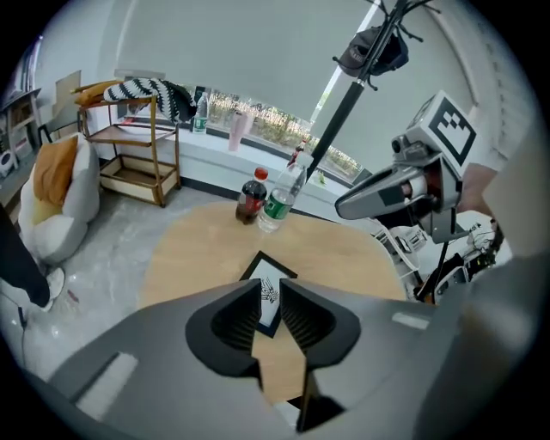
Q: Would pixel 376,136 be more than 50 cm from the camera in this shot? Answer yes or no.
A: Yes.
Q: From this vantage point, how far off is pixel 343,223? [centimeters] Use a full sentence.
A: Looking through the camera, pixel 343,223 is about 131.1 cm away.
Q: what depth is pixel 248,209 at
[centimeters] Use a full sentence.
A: Pixel 248,209 appears at a camera distance of 31.2 cm.
